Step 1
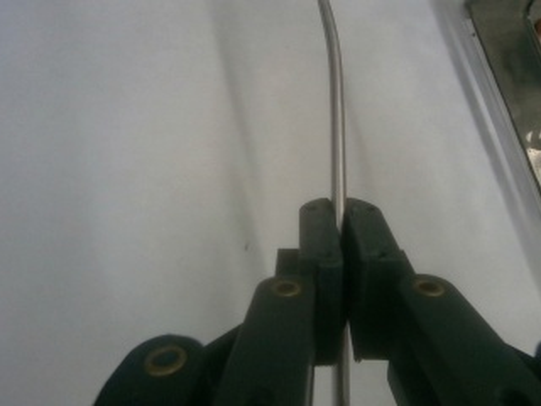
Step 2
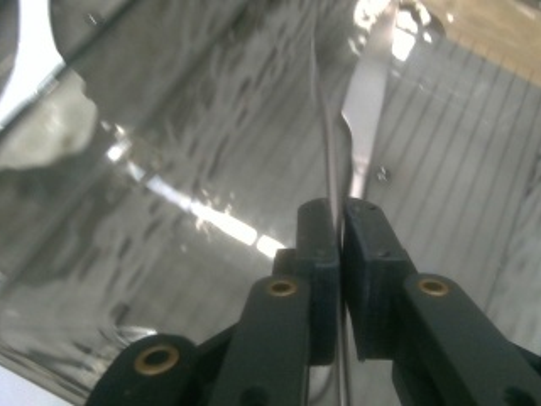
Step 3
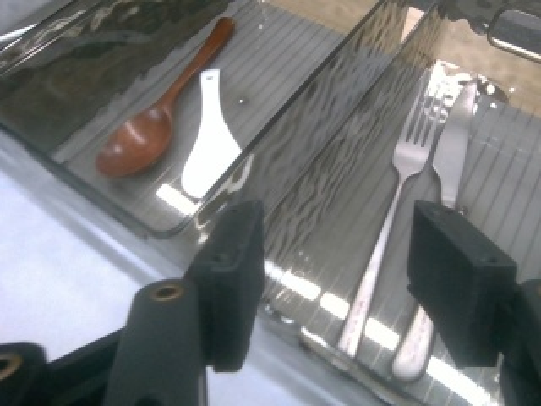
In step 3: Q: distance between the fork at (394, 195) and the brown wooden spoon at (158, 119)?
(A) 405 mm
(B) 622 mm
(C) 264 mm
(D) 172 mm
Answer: D
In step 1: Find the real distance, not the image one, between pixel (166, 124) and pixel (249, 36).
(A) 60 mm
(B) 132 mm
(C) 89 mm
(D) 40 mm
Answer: A
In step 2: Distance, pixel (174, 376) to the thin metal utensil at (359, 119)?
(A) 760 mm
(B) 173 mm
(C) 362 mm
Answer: B
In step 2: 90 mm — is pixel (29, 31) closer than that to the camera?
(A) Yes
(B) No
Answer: B
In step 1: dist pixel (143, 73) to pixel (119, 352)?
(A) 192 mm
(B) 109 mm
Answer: B
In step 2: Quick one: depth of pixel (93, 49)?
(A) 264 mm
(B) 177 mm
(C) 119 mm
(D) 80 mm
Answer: C
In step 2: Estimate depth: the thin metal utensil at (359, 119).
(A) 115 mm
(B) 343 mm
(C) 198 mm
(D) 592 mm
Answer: C
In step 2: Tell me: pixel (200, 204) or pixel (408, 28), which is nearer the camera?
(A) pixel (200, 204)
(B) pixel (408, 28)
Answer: A
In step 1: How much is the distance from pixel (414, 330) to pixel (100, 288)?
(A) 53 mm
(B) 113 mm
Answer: B
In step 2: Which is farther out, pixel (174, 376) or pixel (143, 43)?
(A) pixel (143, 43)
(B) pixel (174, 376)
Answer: A
